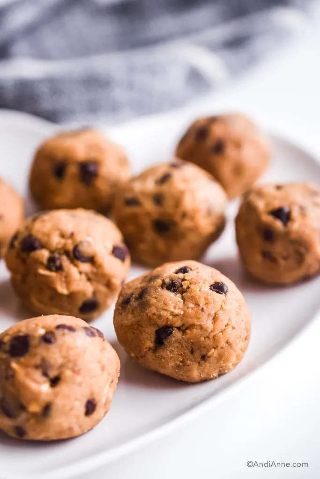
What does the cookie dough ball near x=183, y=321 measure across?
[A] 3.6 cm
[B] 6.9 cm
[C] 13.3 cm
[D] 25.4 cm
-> A
